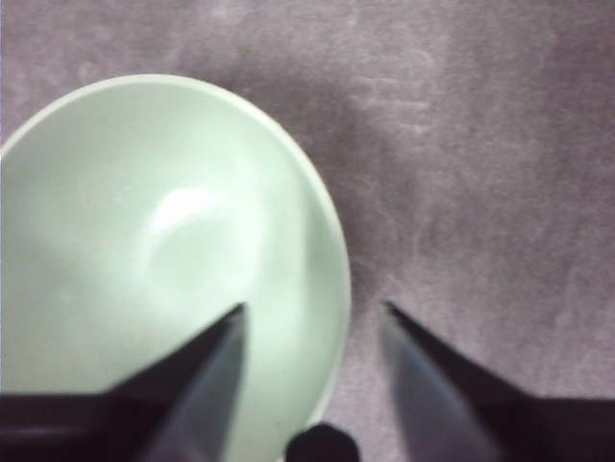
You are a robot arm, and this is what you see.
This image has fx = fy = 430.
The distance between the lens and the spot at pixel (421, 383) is 10 cm.
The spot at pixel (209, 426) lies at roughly 10 cm from the camera.
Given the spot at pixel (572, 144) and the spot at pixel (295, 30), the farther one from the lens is the spot at pixel (295, 30).
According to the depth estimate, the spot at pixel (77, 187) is 17 cm from the camera.
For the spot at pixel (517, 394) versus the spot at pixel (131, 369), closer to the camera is the spot at pixel (517, 394).
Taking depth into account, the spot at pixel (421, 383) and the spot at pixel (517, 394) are 2 cm apart.
